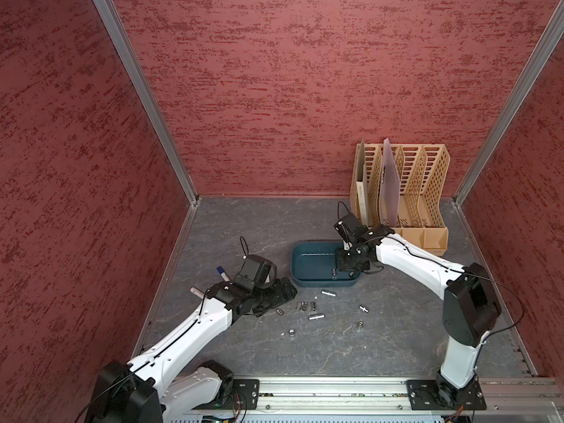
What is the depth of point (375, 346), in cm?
84.0
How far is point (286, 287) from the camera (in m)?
0.745
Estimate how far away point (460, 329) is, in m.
0.501
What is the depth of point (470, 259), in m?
1.046
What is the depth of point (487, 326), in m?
0.506
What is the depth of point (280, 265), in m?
1.015
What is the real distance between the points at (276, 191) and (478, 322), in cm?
94.5
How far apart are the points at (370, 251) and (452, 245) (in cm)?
59.7
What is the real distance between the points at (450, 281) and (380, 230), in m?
0.202
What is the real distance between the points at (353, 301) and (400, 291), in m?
0.169
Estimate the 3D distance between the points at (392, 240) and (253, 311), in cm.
41.3
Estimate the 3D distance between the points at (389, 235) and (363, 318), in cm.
38.1
